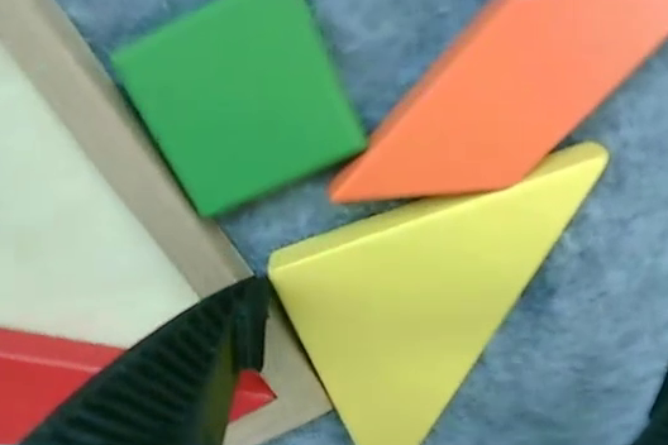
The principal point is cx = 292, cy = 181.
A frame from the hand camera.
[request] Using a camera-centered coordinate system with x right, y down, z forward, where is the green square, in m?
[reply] -0.010, -0.016, 0.098
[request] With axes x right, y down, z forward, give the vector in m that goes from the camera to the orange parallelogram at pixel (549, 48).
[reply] 0.042, -0.022, 0.094
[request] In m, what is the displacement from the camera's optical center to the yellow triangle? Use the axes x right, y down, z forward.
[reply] 0.021, 0.023, 0.115
